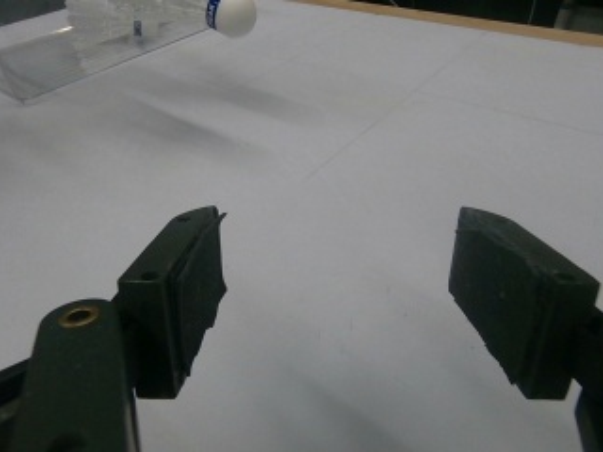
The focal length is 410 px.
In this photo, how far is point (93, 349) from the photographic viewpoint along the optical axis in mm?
61

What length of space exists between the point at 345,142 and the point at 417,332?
13.7 cm

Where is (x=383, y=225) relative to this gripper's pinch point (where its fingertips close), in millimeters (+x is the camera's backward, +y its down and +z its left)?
(-83, -7, -29)

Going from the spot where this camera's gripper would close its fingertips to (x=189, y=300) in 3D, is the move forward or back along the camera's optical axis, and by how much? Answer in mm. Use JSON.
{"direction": "back", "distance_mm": 34}

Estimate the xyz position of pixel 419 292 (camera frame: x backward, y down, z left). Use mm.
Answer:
(-165, 27, -47)

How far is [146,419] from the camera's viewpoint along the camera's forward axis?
0.134 metres

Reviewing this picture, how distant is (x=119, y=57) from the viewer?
0.374m

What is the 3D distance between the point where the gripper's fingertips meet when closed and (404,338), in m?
0.058

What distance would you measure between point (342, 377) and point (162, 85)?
0.285 metres

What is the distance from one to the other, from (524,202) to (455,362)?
101mm

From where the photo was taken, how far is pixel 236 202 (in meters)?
0.216

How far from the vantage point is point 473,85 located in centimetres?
29.9

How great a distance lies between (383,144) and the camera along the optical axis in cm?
24.7

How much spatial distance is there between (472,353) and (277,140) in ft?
0.556

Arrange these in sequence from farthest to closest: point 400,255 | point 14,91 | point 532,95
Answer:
point 14,91 > point 532,95 > point 400,255

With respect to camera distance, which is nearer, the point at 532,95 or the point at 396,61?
the point at 532,95

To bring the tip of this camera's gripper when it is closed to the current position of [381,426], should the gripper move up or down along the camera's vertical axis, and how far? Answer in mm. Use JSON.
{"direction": "down", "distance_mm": 56}

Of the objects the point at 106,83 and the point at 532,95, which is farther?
the point at 106,83

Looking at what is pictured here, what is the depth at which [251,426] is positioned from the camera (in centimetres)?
13.0

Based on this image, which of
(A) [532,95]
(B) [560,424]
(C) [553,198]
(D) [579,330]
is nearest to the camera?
(D) [579,330]

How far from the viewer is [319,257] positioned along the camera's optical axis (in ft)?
0.600

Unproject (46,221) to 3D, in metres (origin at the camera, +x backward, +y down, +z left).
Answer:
(-0.214, -0.002, 0.134)

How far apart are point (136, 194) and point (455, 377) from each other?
181mm

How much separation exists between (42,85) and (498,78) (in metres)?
0.358

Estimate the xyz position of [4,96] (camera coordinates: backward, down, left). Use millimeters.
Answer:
(-334, -106, 243)

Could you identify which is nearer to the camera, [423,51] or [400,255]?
[400,255]

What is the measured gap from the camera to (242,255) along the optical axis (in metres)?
0.187
